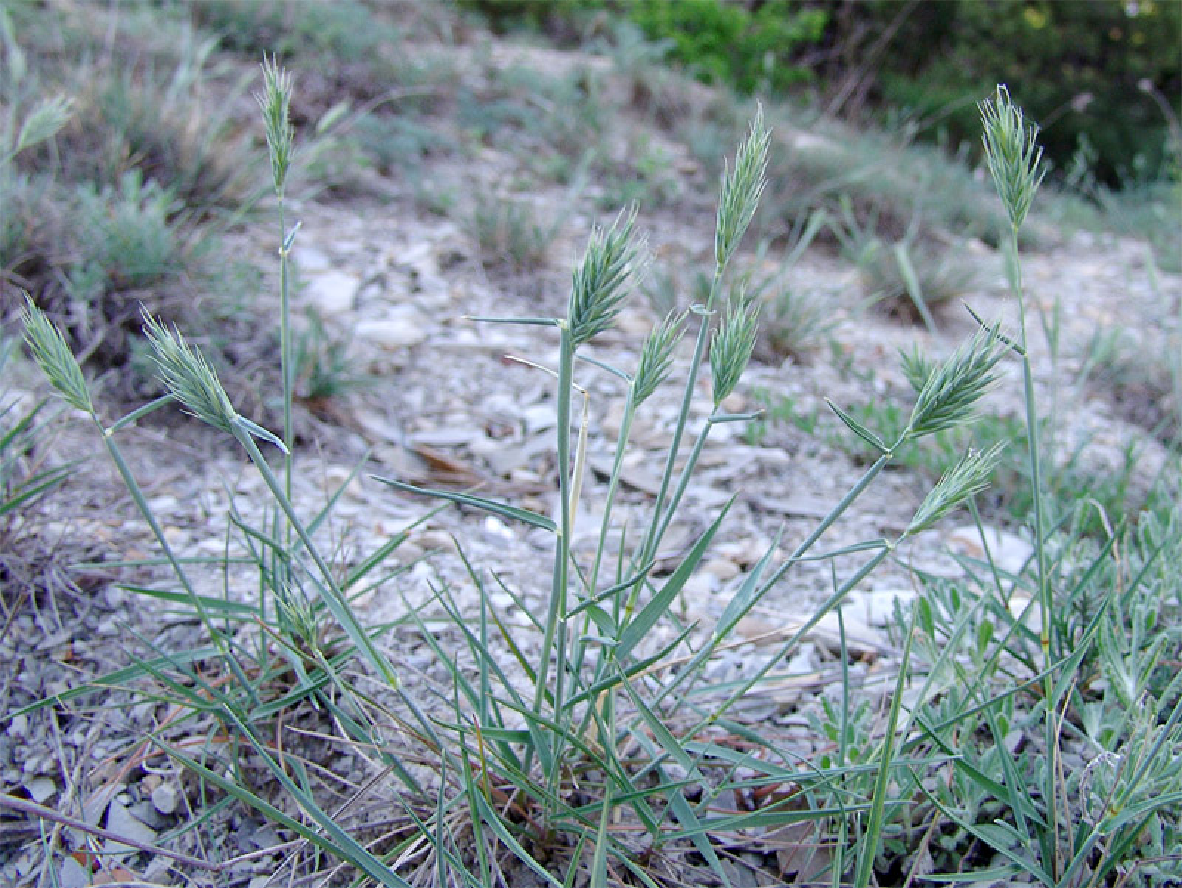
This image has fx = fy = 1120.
Question: Determine the length of the fuzzy seed head seen at 742,189.
Answer: 4.8cm

Question: Roughly how long would you say the narrow green leaf seen at 476,504 is?
Answer: 5.6cm

Question: How wide is the fuzzy seed head seen at 742,189, so I know how far to open the claw?
Answer: 1.2cm

Question: Distance of the fuzzy seed head seen at 742,189 from the lens?
Answer: 32.0cm

Question: The narrow green leaf seen at 476,504 is how far from the camera?
Answer: 31.9cm

